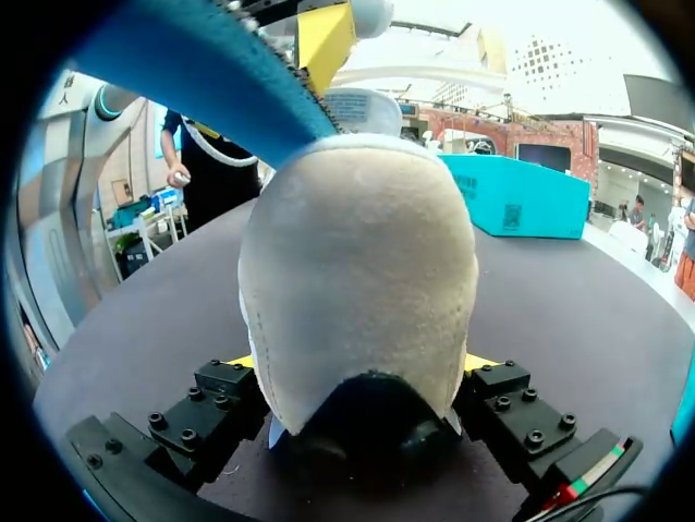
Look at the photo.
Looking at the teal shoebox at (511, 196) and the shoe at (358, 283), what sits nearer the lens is the shoe.
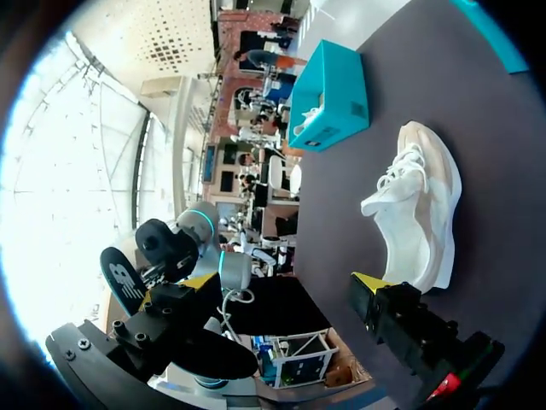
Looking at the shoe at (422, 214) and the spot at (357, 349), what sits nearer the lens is the shoe at (422, 214).
